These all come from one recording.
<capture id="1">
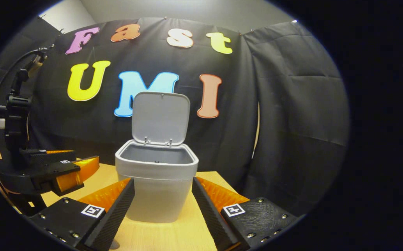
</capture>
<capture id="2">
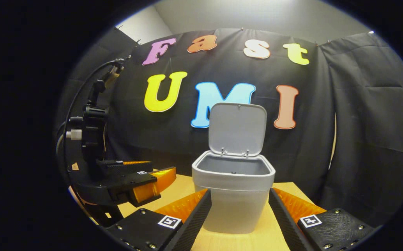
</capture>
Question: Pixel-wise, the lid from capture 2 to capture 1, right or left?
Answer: Left

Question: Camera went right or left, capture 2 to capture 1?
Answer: Right

